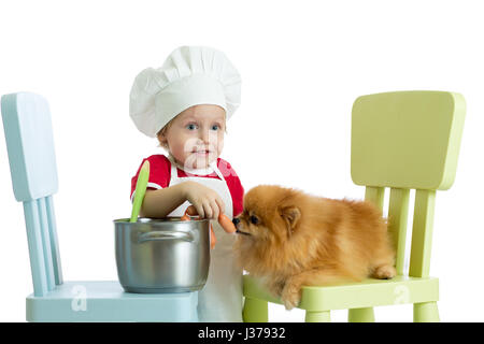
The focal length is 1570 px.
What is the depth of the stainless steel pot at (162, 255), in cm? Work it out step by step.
Endpoints: (115, 255), (210, 255)
Physical size ≈ 17.0 cm
Size in pixels = 210 - 115 = 95 px
Distance = focal length * physical size / size in pixels = 1570 * 17.0 / 95 = 280.9 cm
